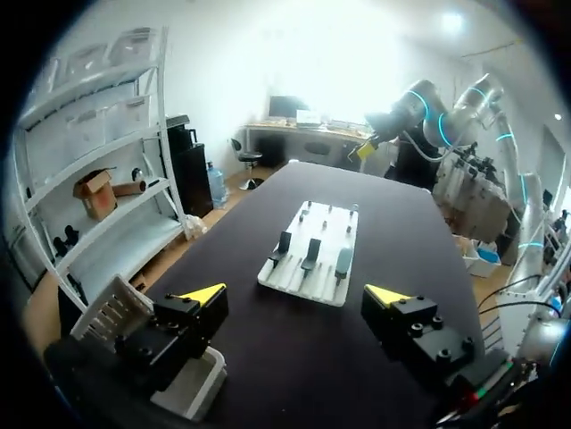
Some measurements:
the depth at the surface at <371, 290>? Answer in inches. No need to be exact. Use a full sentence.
In camera coordinates, the surface at <371, 290> has a depth of 4 inches.

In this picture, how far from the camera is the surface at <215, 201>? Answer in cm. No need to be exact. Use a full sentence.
Measured from the camera, the surface at <215, 201> is 189 centimeters away.

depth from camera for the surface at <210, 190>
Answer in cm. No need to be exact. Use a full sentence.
The surface at <210, 190> sits 176 centimeters from the camera.

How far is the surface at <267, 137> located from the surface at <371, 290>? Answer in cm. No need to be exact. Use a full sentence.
The 3D distance between the surface at <267, 137> and the surface at <371, 290> comes to 287 centimeters.

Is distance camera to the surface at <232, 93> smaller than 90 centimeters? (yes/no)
no

